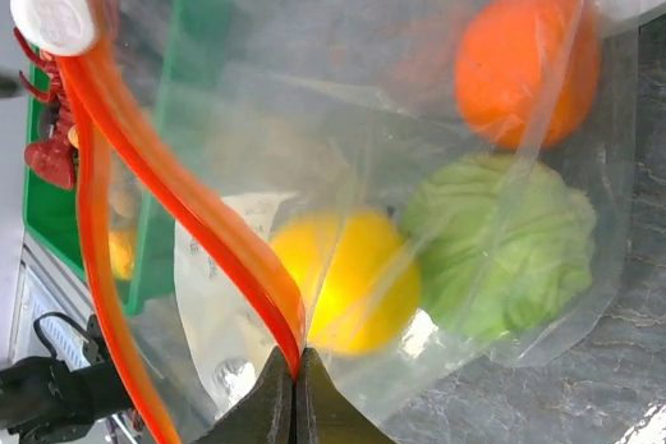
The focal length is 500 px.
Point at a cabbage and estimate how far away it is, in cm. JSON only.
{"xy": [505, 242], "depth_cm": 23.1}
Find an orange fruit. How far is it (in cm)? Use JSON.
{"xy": [514, 42], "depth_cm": 21.8}
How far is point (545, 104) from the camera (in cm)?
22.0
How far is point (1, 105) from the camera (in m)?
0.63
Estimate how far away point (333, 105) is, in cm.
34.9
